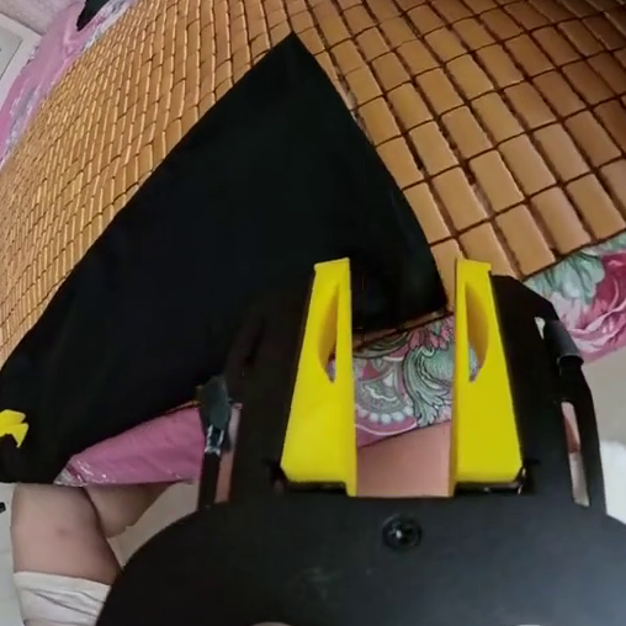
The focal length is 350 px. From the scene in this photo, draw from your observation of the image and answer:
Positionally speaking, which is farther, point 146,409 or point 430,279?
point 146,409

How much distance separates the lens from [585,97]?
6.10 inches

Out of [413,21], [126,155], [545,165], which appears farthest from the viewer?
[126,155]

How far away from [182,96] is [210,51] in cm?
7.1

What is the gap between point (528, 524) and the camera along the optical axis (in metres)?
0.042

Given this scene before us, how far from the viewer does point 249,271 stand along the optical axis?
0.268 m

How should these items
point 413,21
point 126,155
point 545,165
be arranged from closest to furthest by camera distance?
point 545,165
point 413,21
point 126,155

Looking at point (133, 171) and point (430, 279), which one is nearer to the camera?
point (430, 279)

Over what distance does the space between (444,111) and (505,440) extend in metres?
0.229

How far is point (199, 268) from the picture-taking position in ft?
0.965

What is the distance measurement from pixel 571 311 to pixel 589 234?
1.92 inches

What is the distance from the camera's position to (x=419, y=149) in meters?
0.211

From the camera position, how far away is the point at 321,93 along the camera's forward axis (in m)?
0.251

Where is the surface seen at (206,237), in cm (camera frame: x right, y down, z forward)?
(-9.4, -6.2, 29.3)

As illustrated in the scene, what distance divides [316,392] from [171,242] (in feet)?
0.932

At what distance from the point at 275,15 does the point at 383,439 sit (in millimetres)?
440

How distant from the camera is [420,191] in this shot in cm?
20.9

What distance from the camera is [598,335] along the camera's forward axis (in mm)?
172

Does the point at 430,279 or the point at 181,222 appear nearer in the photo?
the point at 430,279

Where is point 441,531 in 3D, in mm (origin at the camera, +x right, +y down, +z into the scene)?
(18, 35, 46)

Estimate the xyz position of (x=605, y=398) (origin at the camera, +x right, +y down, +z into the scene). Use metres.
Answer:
(0.601, 0.210, 0.550)

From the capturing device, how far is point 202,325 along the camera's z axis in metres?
0.288

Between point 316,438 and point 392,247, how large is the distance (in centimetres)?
16.3
